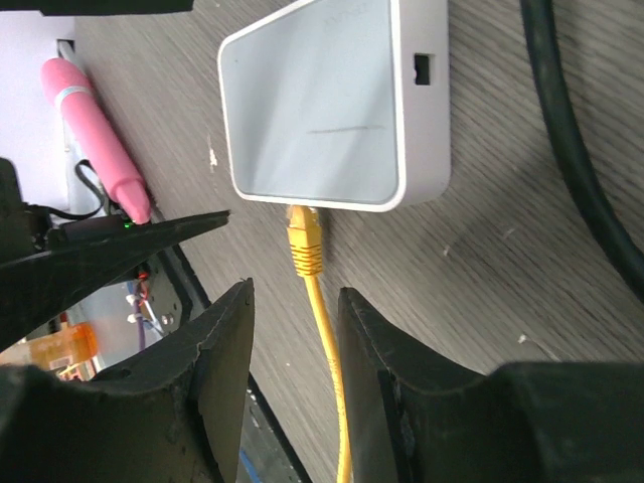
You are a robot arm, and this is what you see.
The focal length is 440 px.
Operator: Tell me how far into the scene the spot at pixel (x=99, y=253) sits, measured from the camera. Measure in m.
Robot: Approximately 0.134 m.
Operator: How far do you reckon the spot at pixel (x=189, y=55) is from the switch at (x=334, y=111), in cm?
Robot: Approximately 16.3 cm.
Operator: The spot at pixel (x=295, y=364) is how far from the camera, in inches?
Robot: Approximately 9.3 in.
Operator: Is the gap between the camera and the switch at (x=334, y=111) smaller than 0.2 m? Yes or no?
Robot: Yes.
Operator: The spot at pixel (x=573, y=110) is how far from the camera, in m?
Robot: Approximately 0.102 m.
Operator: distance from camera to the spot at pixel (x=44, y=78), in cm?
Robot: Approximately 43.4 cm.
